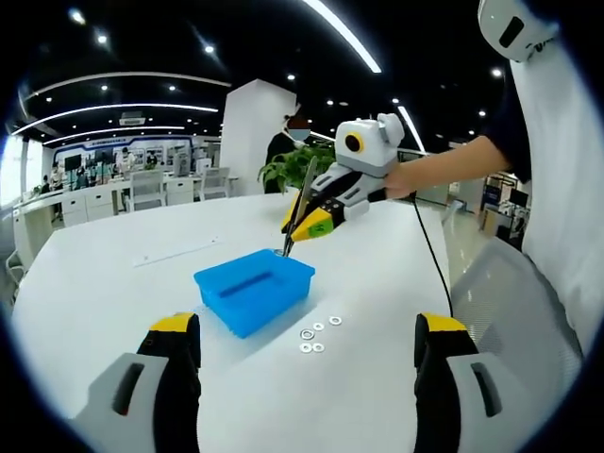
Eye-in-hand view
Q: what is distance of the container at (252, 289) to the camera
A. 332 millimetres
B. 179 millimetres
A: A
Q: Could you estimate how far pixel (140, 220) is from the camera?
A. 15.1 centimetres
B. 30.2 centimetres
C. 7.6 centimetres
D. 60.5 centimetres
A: D
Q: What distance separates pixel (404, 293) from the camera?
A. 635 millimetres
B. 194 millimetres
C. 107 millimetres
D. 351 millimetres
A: D
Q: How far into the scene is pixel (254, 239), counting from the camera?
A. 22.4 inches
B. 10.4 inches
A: A
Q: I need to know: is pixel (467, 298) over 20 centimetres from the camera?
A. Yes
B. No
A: A
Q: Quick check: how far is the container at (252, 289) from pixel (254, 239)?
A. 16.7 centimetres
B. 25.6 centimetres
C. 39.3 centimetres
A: B
